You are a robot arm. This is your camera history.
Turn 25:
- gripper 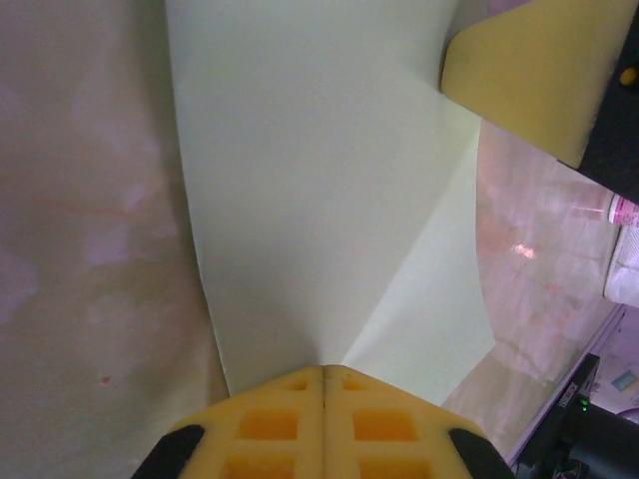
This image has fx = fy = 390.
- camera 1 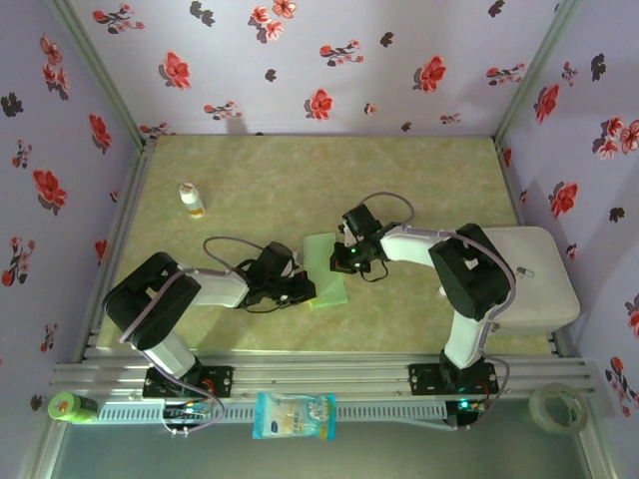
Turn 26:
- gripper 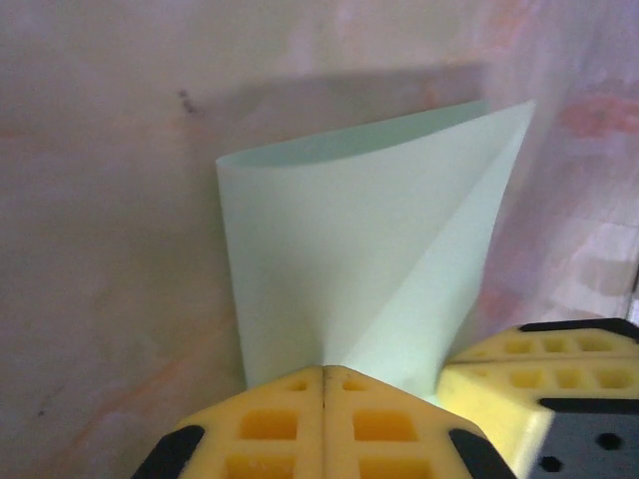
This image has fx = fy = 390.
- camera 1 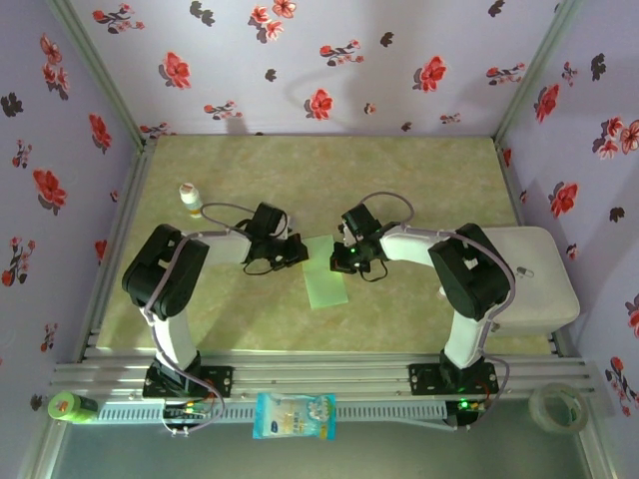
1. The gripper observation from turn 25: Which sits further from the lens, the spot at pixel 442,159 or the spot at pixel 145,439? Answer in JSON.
{"answer": "spot at pixel 442,159"}
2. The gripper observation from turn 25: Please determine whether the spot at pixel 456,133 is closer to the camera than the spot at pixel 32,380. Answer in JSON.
{"answer": false}
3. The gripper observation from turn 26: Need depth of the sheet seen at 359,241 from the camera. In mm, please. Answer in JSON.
{"answer_mm": 101}
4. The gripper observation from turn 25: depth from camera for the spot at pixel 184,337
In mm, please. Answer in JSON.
{"answer_mm": 66}
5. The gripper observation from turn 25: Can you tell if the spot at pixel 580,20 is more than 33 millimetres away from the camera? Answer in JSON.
{"answer": true}
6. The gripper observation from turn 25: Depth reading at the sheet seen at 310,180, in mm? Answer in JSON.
{"answer_mm": 77}
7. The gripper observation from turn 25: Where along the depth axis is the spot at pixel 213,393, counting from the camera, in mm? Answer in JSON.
{"answer_mm": 73}
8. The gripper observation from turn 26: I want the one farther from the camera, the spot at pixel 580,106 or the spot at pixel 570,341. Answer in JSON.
{"answer": "spot at pixel 580,106"}
